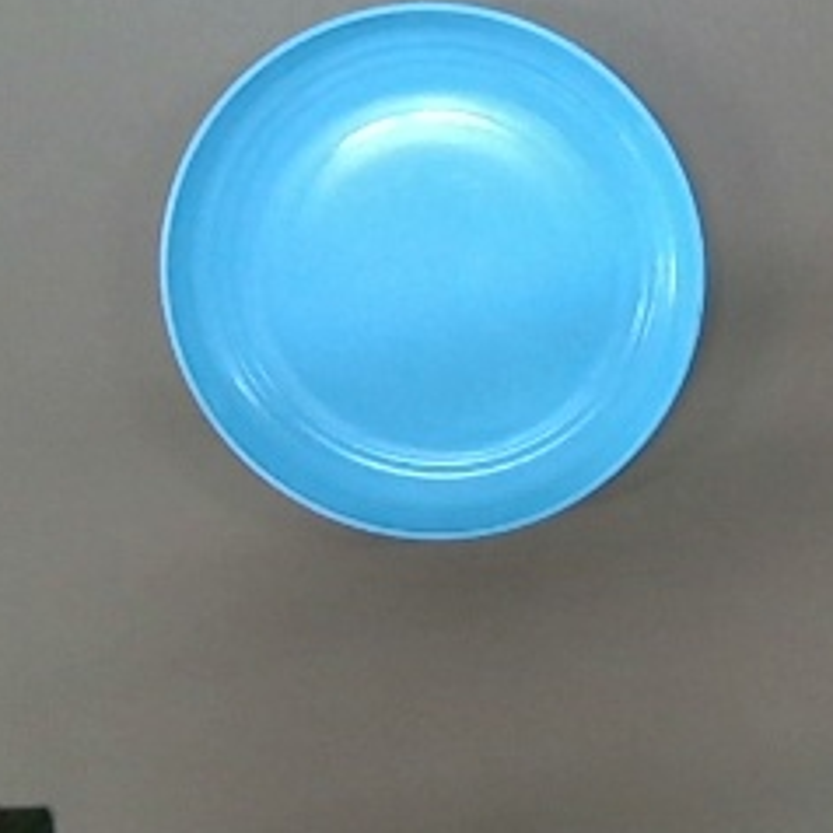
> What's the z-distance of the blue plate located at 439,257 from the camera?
It's roughly 0.511 meters from the lens.
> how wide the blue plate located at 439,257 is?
Best guess: 0.196 meters.
